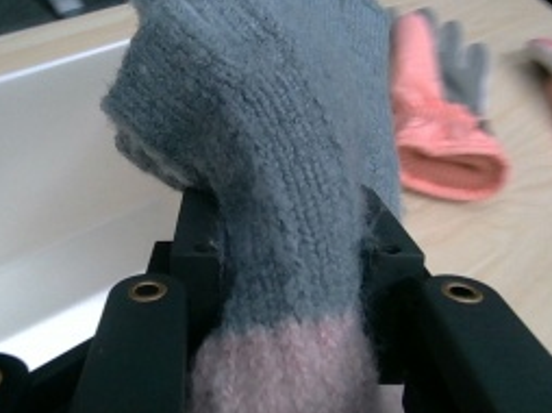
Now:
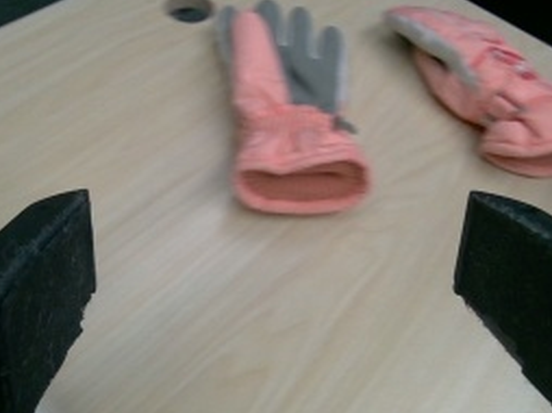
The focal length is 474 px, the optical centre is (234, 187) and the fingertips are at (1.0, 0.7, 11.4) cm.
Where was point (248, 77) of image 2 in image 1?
[410, 70]
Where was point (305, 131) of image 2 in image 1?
[457, 124]
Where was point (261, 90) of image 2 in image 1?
[420, 83]
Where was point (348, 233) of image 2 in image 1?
[473, 222]
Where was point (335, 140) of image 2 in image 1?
[482, 137]
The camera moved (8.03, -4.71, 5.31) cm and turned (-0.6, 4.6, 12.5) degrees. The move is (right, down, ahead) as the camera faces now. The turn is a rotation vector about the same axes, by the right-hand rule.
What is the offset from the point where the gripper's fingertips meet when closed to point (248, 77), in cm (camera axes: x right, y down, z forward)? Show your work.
Same point in image 1: (410, 70)
Lens distortion: small
Corrected for the turn = (410, 70) rotated by (0.6, -4.6, -12.5) degrees = (340, 37)
Shift in x = 340 − 248 = 92 px
Pixels from centre = 340 − 234 = 106 px
Depth = (focal length × move right − pixels from centre × move ahead) / shift = (474 × 8.03 − 106 × 5.31) / 92 = (3806.22 − 562.86) / 92 = 3243.36 / 92 = 35.3 cm
Right of the camera = (x − centre x) × depth / focal length = (248 − 234) × 35.3 / 474 = 1.0 cm
Down from the camera = (y − centre y) × depth / focal length = (77 − 187) × 35.3 / 474 = -8.2 cm
From the fingertips = (right, down, depth) − fingertips = (1.0, -8.2, 35.3) − (1.0, 0.7, 11.4) = (0.0, -8.9, 23.9) cm
Between the fingers? no
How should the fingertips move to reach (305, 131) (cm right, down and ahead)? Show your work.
Same point in image 1: (457, 124)
Lens distortion: small
Corrected for the turn = (457, 124) rotated by (0.6, -4.6, -12.5) degrees = (394, 80)
Shift in x = 394 − 305 = 89 px
Pixels from centre = 394 − 234 = 160 px
Depth = (focal length × move right − pixels from centre × move ahead) / shift = (474 × 8.03 − 160 × 5.31) / 89 = (3806.22 − 849.6) / 89 = 2956.62 / 89 = 33.2 cm
Right of the camera = (x − centre x) × depth / focal length = (305 − 234) × 33.2 / 474 = 5.0 cm
Down from the camera = (y − centre y) × depth / focal length = (131 − 187) × 33.2 / 474 = -3.9 cm
From the fingertips = (right, down, depth) − fingertips = (5.0, -3.9, 33.2) − (1.0, 0.7, 11.4) = (4.0, -4.6, 21.8) cm
Between the fingers? no
